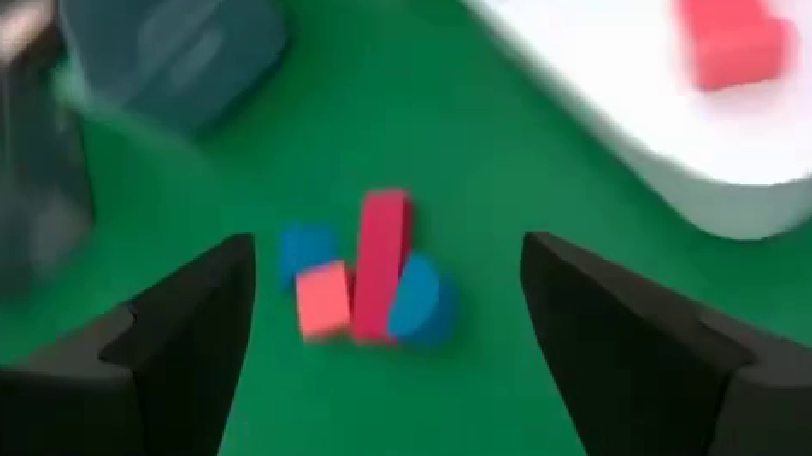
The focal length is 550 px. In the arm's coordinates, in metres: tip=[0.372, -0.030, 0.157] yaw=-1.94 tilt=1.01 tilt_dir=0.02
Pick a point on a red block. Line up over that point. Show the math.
Red block: at (729, 7)
Going straight down, the gripper lands at: (559, 373)
Gap right in the image: about 0.101 m
Gap up in the image: about 0.130 m
Image right, in the arm's axes = (cos(yaw), sin(yaw)) = (cos(-1.94), sin(-1.94)) = (-0.361, -0.933)
Image up, in the arm's axes = (-sin(yaw), cos(yaw)) = (0.933, -0.361)
Move = gap right * image right + gap up * image up = 0.101 * (-0.361, -0.933) + 0.130 * (0.933, -0.361) = (0.085, -0.141) m
Goal = tip + move = (0.372, -0.030) + (0.085, -0.141) = (0.457, -0.171) m
Distance to move = sqrt(0.085^2 + (-0.141)^2) = 0.165 m
Lined up already (within 0.02 m)? 0.165 >= 0.02, so no
